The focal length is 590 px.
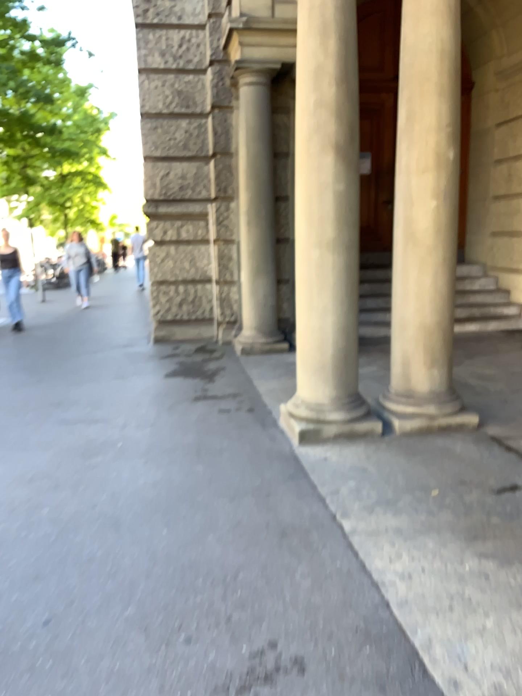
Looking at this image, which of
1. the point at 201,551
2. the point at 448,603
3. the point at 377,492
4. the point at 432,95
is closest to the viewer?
the point at 448,603

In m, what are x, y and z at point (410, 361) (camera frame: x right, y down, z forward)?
(1.02, 0.11, 4.03)

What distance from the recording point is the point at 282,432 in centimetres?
405

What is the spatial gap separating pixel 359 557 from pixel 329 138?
8.01ft

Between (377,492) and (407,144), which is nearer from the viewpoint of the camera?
(377,492)

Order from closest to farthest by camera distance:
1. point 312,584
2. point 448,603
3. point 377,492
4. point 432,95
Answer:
point 448,603
point 312,584
point 377,492
point 432,95

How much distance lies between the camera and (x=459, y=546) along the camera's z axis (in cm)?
253

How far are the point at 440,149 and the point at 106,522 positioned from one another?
9.69 ft

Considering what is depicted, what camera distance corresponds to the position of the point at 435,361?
3.95m

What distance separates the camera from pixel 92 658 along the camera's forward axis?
77.6 inches

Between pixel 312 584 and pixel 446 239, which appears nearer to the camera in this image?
pixel 312 584

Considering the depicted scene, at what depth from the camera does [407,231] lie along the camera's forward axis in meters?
3.86

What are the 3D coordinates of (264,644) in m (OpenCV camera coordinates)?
(0.01, 1.01, 1.98)

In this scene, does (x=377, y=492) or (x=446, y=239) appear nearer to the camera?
(x=377, y=492)

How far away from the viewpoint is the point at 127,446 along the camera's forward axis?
12.9 ft

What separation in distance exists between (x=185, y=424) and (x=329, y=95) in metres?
2.44

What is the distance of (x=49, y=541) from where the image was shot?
9.01ft

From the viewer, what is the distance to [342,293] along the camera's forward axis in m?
3.82

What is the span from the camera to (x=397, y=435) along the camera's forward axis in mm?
3877

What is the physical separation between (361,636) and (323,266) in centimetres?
229

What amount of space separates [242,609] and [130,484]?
1354 millimetres

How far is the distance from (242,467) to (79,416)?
1721 mm

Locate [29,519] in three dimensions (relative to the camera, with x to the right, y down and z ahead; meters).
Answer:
(-1.18, 0.88, 2.97)
